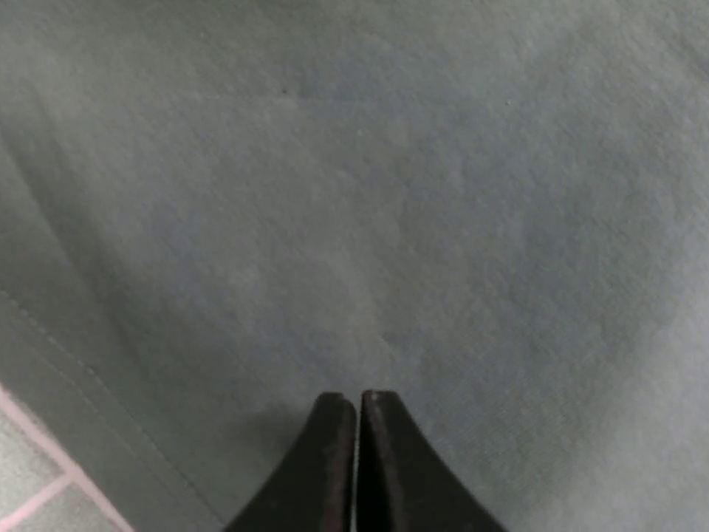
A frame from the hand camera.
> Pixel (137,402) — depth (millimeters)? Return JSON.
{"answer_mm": 144}
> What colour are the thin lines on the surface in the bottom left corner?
Pink
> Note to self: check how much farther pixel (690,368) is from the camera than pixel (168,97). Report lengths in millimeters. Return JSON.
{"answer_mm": 33}
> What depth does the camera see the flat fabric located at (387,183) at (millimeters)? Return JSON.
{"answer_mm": 137}
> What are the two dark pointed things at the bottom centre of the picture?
Gripper fingers
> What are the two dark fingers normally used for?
Gripping and picking things up
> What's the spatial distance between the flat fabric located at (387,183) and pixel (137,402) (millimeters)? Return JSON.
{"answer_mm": 72}
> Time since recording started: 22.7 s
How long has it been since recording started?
22.7 s
